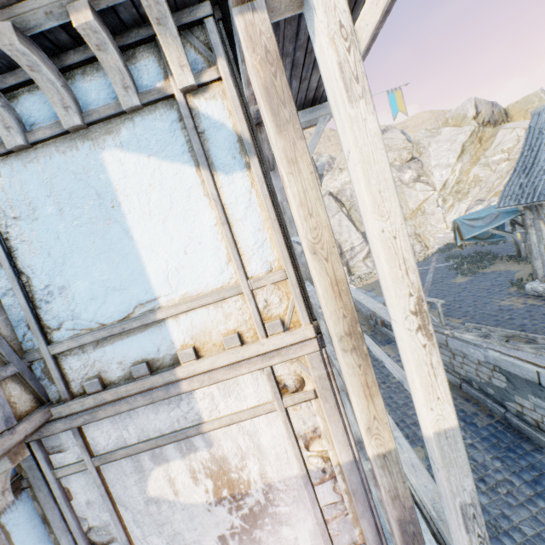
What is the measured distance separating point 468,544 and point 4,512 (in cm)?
446

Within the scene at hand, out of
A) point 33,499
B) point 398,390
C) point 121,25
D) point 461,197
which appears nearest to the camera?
point 121,25

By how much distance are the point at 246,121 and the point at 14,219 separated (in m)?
2.25

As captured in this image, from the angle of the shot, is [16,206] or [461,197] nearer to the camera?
[16,206]

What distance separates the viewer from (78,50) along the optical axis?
2.24 meters

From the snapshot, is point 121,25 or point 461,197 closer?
point 121,25

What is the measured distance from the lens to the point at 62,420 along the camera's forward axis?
2.63 m

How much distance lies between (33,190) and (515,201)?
507 inches

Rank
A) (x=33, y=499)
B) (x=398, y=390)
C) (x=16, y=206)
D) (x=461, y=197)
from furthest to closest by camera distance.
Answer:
1. (x=461, y=197)
2. (x=398, y=390)
3. (x=33, y=499)
4. (x=16, y=206)

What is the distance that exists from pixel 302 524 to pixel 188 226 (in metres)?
3.26

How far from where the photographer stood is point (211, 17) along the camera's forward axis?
2230 millimetres

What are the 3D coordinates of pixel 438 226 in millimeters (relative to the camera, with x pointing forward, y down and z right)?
(28797, -4814, 17503)

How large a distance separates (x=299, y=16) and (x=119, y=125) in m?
2.04

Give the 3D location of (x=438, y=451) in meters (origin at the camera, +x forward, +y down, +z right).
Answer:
(2.55, 1.68, 1.55)

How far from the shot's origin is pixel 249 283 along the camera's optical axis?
2.50 meters

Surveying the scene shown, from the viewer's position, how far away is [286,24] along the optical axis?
2723mm

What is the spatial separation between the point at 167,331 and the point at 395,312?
6.96 ft

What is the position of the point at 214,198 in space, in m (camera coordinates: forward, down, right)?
(2.40, -0.65, -0.51)

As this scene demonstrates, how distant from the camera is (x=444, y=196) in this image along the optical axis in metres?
28.6

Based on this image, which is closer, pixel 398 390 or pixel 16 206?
pixel 16 206

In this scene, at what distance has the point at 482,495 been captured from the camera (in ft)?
21.3

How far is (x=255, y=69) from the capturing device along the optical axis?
7.00 feet

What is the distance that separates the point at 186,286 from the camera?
2535 millimetres
